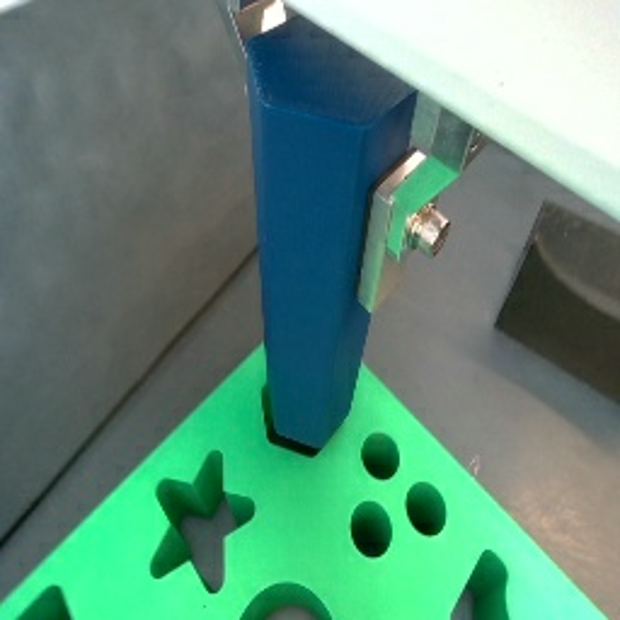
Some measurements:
- Can you see the board? Write 1 for yes and 0 for no.
- 1
- I'd like the distance from the camera to the spot at 471,299. Measure in centimetres. Answer in a sentence.
- The depth is 34.0 cm.
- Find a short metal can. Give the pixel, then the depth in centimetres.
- This image doesn't seem to have a short metal can in it.
